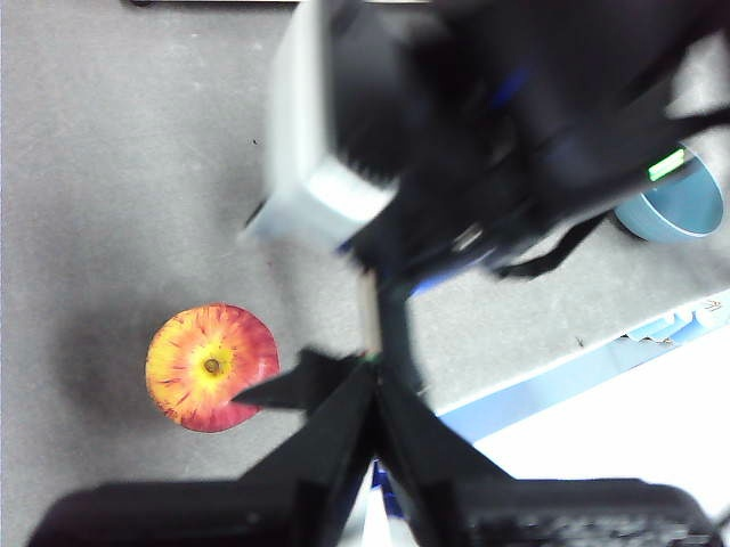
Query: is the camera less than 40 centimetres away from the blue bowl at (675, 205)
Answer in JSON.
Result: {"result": false}
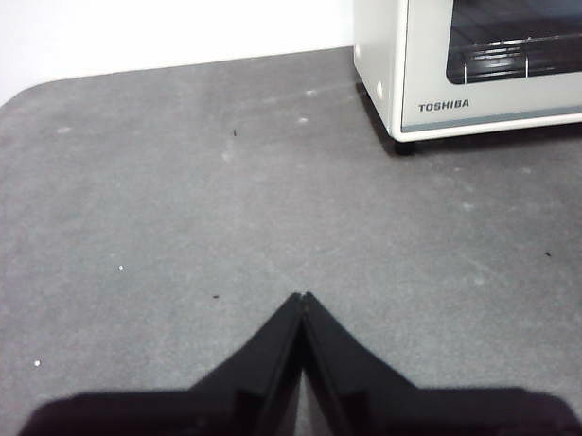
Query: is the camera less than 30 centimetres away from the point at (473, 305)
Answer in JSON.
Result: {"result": true}
